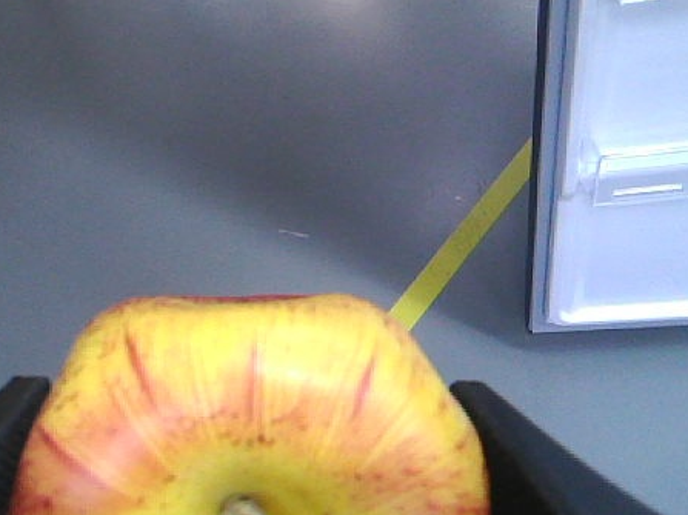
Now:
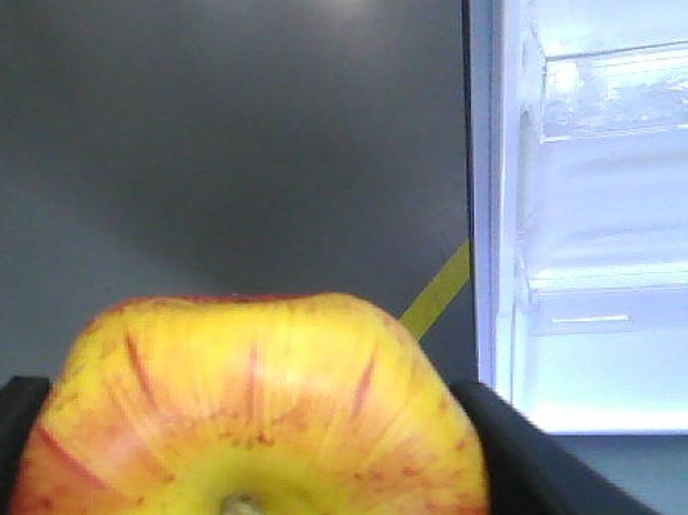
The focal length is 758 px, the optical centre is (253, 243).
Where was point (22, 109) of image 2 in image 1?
[59, 76]
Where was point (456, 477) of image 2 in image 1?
moved
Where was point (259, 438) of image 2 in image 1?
moved
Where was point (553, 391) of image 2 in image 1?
[605, 280]
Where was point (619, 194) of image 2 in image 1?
[678, 70]
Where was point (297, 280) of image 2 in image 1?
[345, 214]
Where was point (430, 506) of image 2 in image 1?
moved
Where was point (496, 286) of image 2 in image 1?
[563, 168]
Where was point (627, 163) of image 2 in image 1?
[687, 38]
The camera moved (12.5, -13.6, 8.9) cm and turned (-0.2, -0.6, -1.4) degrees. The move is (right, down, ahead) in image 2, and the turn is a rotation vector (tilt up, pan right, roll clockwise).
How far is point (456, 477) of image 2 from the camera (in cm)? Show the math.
Match in image 1: it moved, so can't triangulate
Depth ≈ 9.2 cm
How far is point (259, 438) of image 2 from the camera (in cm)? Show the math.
Match in image 1: it moved, so can't triangulate
Depth ≈ 9.2 cm
